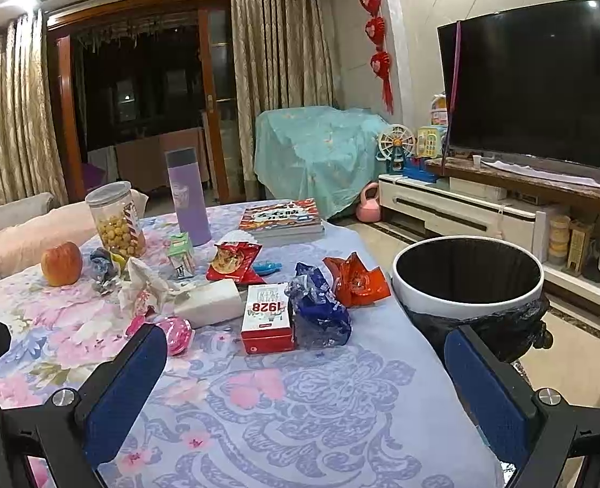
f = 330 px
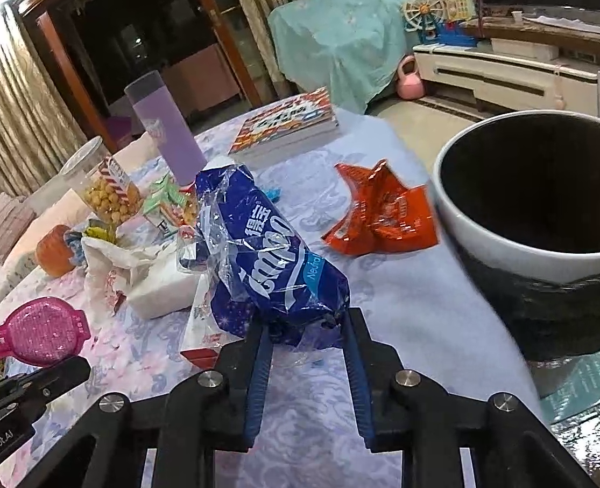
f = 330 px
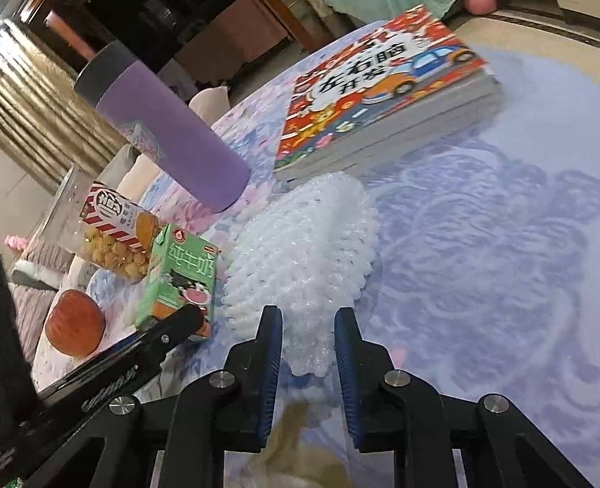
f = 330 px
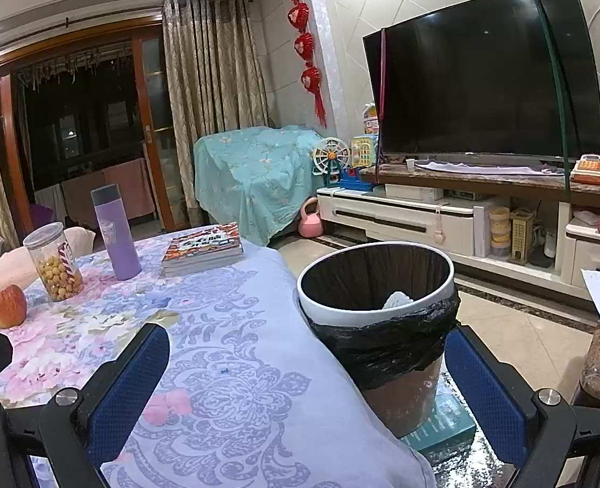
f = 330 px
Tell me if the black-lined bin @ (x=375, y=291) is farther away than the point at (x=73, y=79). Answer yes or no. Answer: No
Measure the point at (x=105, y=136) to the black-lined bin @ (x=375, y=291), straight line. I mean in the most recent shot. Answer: The direct distance between the point at (x=105, y=136) and the black-lined bin @ (x=375, y=291) works out to 3.669 m.
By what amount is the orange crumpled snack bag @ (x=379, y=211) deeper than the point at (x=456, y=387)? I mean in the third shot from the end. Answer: From the viewpoint, the orange crumpled snack bag @ (x=379, y=211) is farther than the point at (x=456, y=387) by approximately 0.083 m.
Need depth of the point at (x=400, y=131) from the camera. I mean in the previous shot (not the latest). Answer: Looking through the camera, the point at (x=400, y=131) is about 0.185 m away.
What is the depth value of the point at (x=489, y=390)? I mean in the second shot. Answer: The camera's distance to the point at (x=489, y=390) comes out to 0.127 m.
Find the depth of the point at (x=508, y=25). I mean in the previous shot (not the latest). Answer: The camera's distance to the point at (x=508, y=25) comes out to 0.996 m.
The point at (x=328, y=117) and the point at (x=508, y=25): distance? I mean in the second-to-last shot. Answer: distance from the point at (x=328, y=117) to the point at (x=508, y=25) is roughly 1.456 m
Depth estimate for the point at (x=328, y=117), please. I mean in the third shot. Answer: Looking through the camera, the point at (x=328, y=117) is about 0.226 m away.
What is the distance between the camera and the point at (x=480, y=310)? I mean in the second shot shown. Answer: The point at (x=480, y=310) has a depth from the camera of 0.163 m.
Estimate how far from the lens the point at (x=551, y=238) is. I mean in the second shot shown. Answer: The point at (x=551, y=238) has a depth from the camera of 0.286 m.
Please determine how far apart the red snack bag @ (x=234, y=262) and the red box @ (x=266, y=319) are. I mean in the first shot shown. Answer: Measured point to point, the red snack bag @ (x=234, y=262) and the red box @ (x=266, y=319) are 0.145 m apart.
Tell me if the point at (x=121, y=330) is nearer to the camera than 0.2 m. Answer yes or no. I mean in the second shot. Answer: No
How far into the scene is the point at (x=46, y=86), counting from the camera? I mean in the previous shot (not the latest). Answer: The scene depth at the point at (x=46, y=86) is 1.757 m.
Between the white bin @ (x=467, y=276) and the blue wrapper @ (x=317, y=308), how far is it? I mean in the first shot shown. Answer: The segment joining the blue wrapper @ (x=317, y=308) and the white bin @ (x=467, y=276) has a length of 0.280 m.
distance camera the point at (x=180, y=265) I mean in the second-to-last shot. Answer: The distance from the camera to the point at (x=180, y=265) is 0.228 m.
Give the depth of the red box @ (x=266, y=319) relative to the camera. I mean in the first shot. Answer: The camera sees the red box @ (x=266, y=319) at a depth of 0.326 m.
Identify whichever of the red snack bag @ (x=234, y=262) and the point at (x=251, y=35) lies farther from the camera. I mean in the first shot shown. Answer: Of the red snack bag @ (x=234, y=262) and the point at (x=251, y=35), the one sitting further away is the point at (x=251, y=35).
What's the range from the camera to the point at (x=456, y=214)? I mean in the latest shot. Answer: Looking through the camera, the point at (x=456, y=214) is about 1.280 m away.
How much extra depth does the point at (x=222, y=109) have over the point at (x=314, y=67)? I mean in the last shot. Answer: Relative to the camera, the point at (x=222, y=109) is deeper than the point at (x=314, y=67) by 0.588 m.
